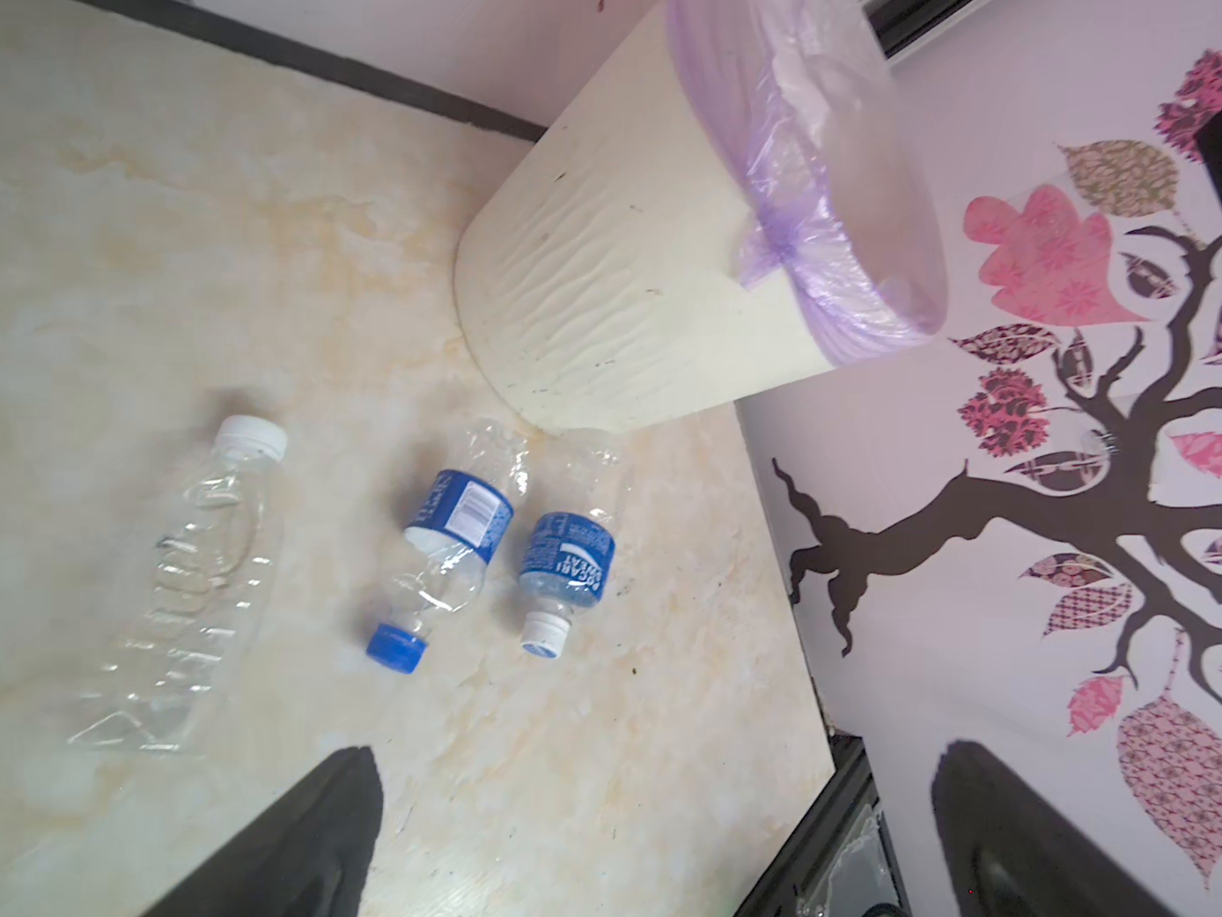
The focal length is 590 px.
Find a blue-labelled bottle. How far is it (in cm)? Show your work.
Location: (582, 472)
Edges: (557, 656), (586, 430)
Apparent span = √((586 − 557)² + (656 − 430)²) = 228 px
Real span ≈ 16.4 cm
Distance from the camera = focal length × real span ÷ apparent span = 590 × 16.4 ÷ 228 = 42.4 cm
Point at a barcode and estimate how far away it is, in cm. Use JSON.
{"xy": [470, 520], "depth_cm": 37.5}
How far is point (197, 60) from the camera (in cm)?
37.1
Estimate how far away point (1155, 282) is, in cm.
52.9
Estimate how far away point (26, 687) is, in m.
0.26
